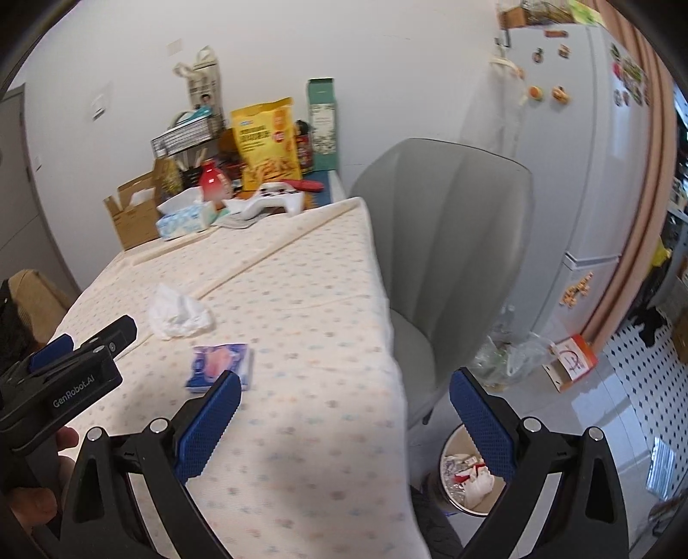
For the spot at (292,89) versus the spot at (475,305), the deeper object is the spot at (292,89).
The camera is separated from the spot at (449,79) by 28.2 inches.
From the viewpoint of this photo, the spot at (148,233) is 21.8 inches away.
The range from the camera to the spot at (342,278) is 14.9 inches.
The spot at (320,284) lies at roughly 14.6 inches from the camera.
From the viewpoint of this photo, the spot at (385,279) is 28.3 inches away.
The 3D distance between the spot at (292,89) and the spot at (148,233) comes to 27.5 inches.
